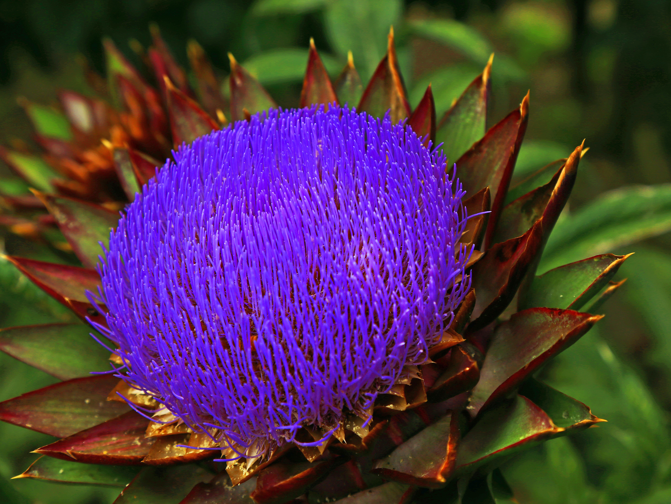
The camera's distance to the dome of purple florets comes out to 17.3 cm.
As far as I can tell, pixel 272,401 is 17.0 cm from the camera.
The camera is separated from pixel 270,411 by 16.7 cm.
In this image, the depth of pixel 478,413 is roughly 17.6 cm.
